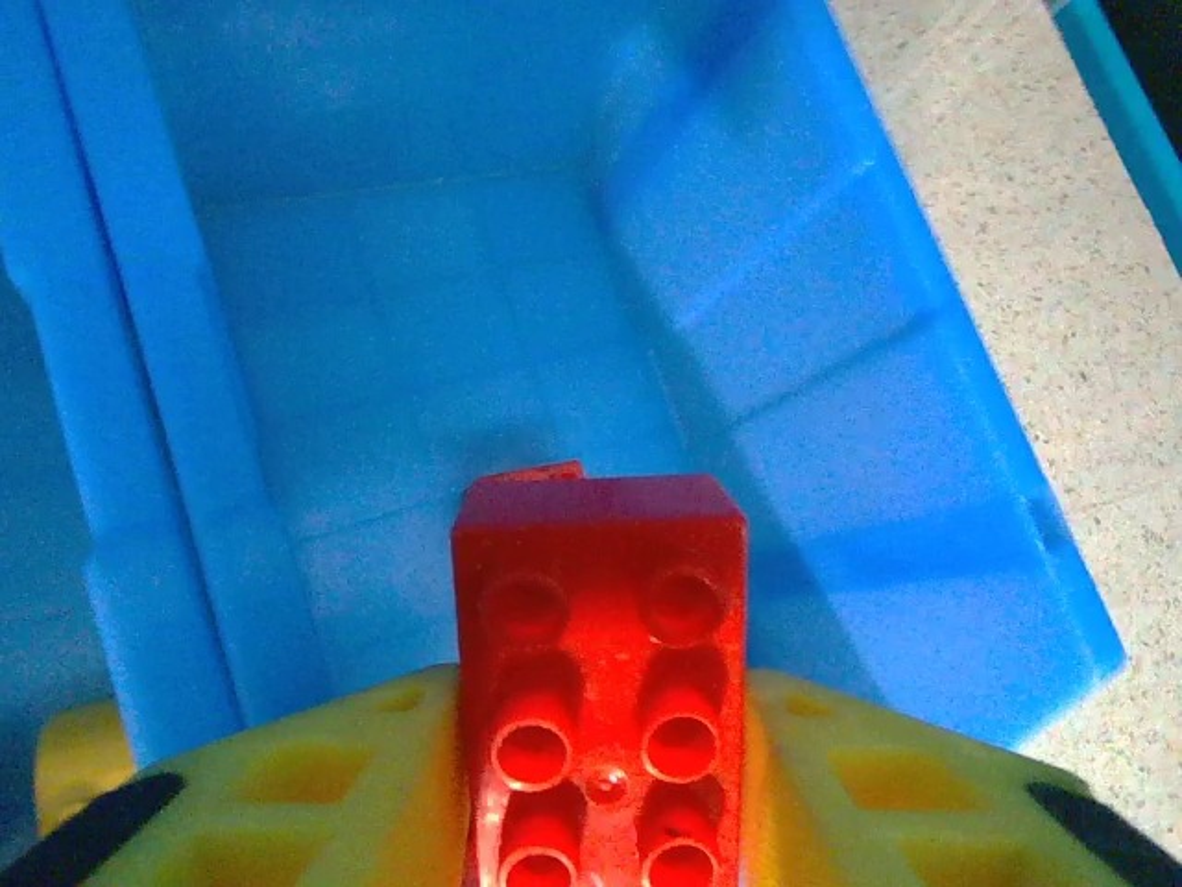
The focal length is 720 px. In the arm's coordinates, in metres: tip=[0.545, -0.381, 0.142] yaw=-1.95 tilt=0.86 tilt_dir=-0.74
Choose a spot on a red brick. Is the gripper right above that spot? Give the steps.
Red brick: pixel (601, 684)
Spot straight below the gripper: (600, 706)
Gap right in the image ≈ -0.006 m
Gap up in the image ≈ 0.003 m
Image right, in the arm's axes = (cos(yaw), sin(yaw)) = (cos(-1.95), sin(-1.95)) = (-0.370, -0.929)
Image up, in the arm's axes = (-sin(yaw), cos(yaw)) = (0.929, -0.370)
Move = gap right × image right + gap up × image up = -0.006 × (-0.370, -0.929) + 0.003 × (0.929, -0.370) = (0.005, 0.004) m
Goal = tip + move = (0.545, -0.381) + (0.005, 0.004) = (0.550, -0.377) m
Length of the move = √(0.005² + 0.004²) = 0.006 m
Lined up (within 0.02 m)? 0.006 < 0.02, so yes
